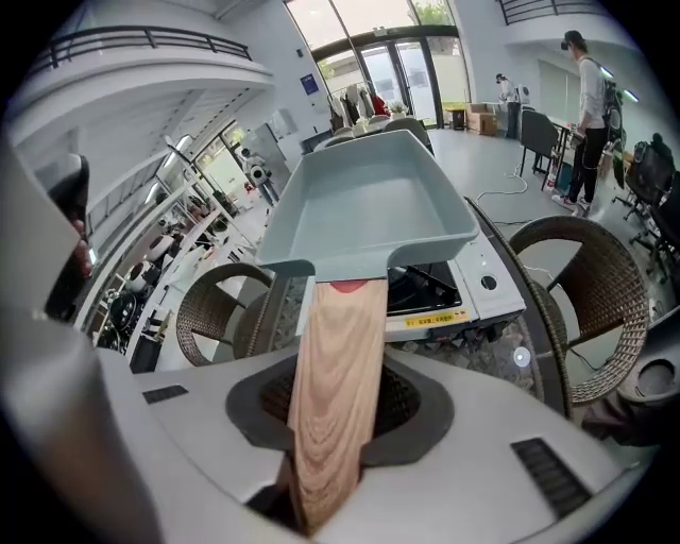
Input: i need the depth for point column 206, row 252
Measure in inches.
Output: Approximately 73.1 in.
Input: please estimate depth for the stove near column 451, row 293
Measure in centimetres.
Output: The depth is 19.5 cm.
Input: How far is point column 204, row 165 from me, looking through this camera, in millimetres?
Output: Somewhere near 4027 mm.
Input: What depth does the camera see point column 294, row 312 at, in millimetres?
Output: That's 387 mm.
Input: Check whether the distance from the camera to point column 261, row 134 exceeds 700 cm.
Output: No.
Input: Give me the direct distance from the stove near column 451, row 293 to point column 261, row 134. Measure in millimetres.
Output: ~4924 mm
